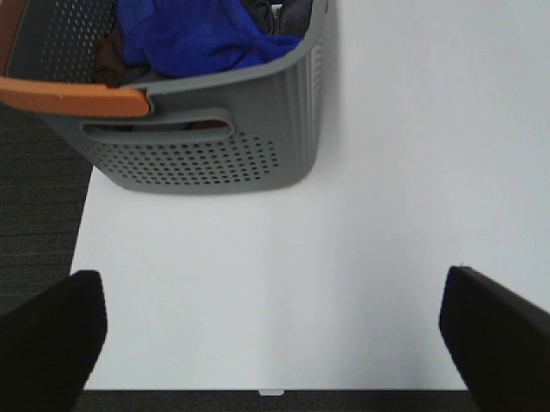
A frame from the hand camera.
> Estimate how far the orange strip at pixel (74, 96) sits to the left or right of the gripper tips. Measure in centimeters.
Left by 13.1 cm
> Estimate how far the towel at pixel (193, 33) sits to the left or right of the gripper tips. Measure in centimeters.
Left by 8.0 cm
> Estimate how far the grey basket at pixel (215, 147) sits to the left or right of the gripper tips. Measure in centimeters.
Left by 4.6 cm
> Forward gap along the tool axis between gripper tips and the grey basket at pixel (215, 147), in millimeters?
About 246 mm
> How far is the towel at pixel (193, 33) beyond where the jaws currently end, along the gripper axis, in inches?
About 15.3 in
